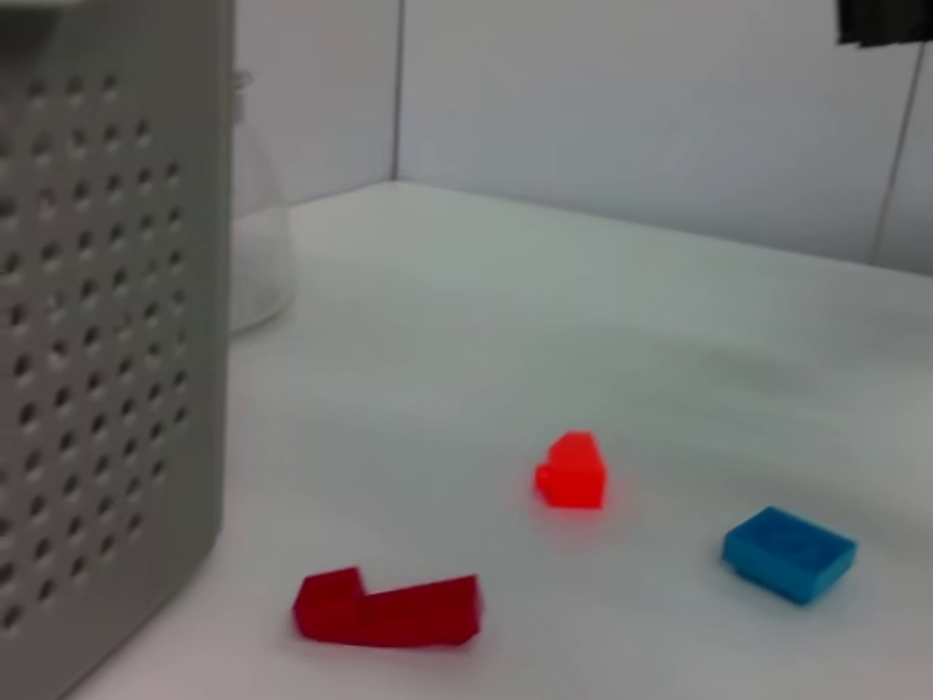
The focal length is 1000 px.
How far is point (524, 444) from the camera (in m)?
0.396
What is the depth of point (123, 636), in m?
0.247
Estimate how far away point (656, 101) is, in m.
0.769
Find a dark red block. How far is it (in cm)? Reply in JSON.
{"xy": [388, 608], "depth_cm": 27.0}
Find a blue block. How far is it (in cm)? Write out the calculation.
Position in the image: (791, 552)
Edges: (734, 528), (838, 578)
Apparent size = sqrt((838 - 734)**2 + (578 - 528)**2) = 115 px
Real size ~ 3.4 cm
Depth = focal length * real size / apparent size = 1000 * 3.4 / 115 = 29.6 cm
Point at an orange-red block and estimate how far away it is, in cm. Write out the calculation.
Position in the image: (570, 471)
Edges: (535, 470), (606, 470)
Apparent size = 606 - 535 = 71 px
Real size ~ 2.5 cm
Depth = focal length * real size / apparent size = 1000 * 2.5 / 71 = 35.2 cm
